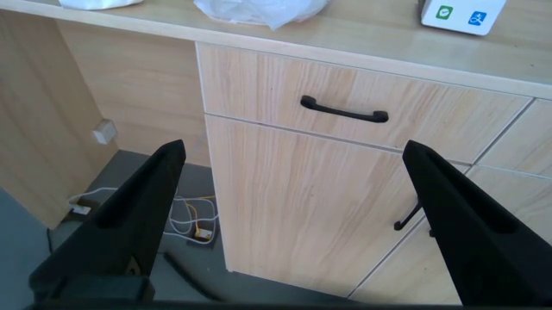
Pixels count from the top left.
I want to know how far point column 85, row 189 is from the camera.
47.4 inches
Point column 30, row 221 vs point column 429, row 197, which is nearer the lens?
point column 429, row 197
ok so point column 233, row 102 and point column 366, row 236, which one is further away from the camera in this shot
point column 366, row 236
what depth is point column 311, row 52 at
13.8 inches
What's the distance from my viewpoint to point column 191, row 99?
41.3 inches
